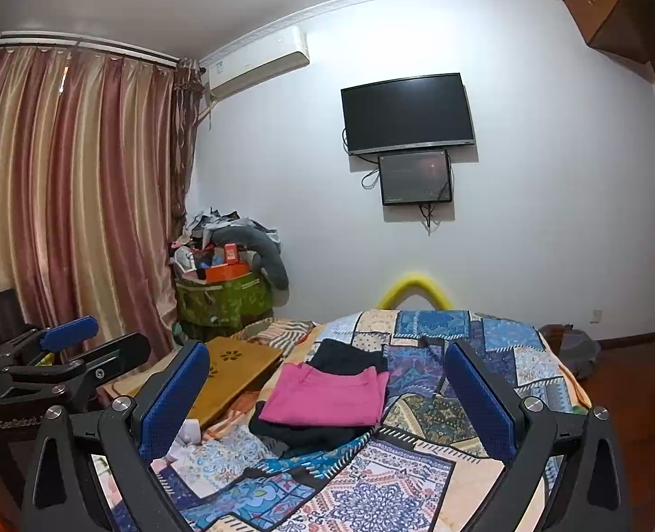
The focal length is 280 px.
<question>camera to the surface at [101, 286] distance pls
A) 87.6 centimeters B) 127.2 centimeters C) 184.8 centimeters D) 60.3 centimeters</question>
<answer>B</answer>
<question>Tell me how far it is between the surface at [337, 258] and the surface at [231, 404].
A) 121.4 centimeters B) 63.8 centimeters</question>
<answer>A</answer>
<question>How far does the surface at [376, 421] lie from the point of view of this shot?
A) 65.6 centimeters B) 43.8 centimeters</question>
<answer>B</answer>
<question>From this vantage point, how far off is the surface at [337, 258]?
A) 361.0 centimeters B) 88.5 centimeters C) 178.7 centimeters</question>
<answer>C</answer>
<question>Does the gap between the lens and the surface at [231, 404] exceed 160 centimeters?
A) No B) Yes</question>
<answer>A</answer>
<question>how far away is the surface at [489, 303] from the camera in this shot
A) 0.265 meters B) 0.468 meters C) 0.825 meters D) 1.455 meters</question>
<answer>D</answer>
